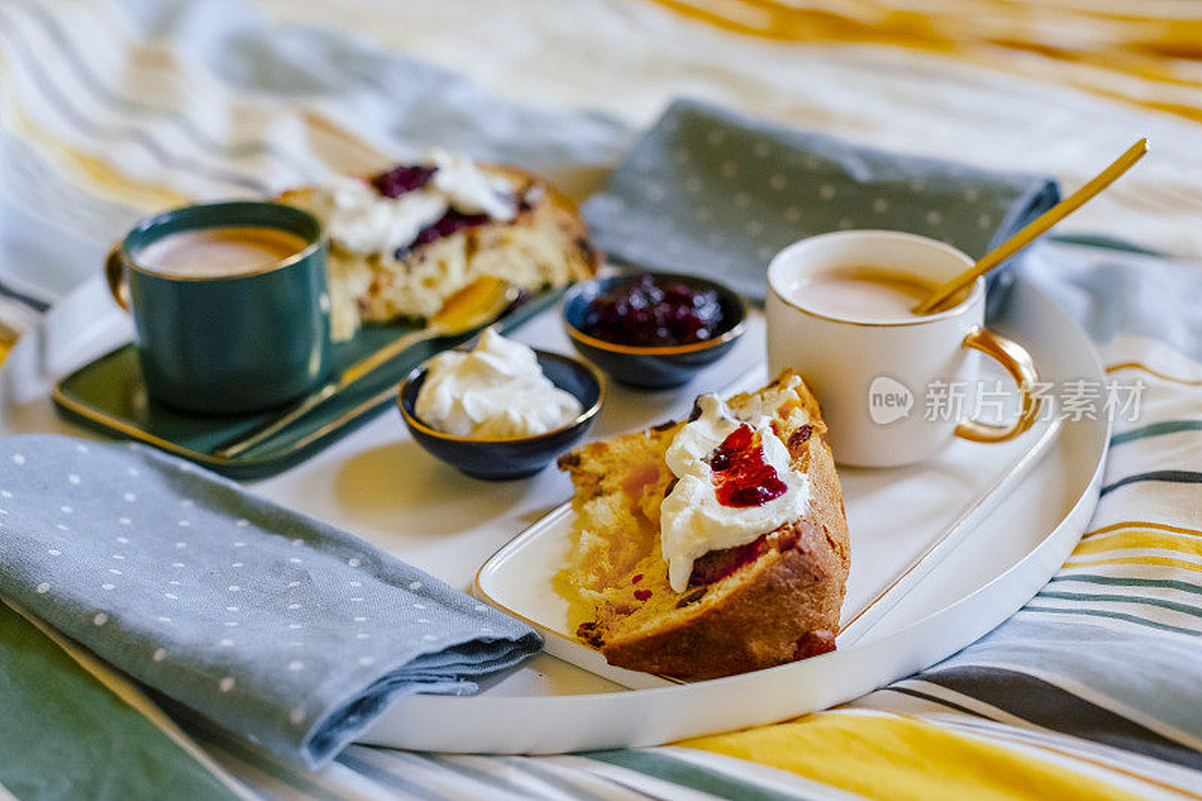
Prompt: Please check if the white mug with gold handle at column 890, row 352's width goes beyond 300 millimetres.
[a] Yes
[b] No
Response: [b] No

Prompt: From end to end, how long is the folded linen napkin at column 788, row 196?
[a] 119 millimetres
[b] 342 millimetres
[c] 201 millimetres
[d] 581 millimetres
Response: [c] 201 millimetres

